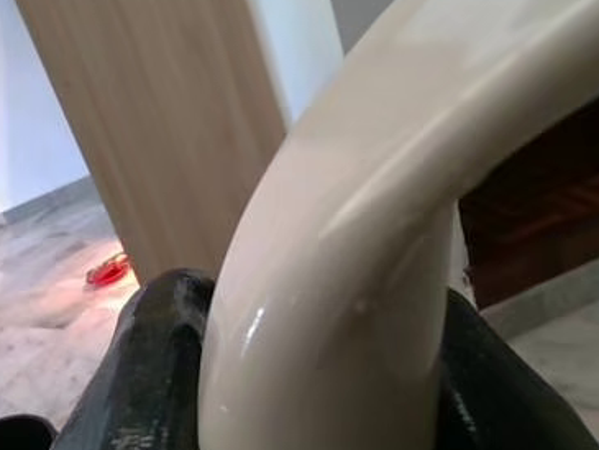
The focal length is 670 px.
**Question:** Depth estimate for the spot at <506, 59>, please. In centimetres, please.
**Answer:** 7.6cm

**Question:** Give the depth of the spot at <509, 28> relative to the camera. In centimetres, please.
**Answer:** 7.7cm

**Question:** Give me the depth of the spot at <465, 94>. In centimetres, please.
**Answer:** 7.8cm

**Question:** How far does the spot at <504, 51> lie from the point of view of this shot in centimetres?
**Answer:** 7.6cm

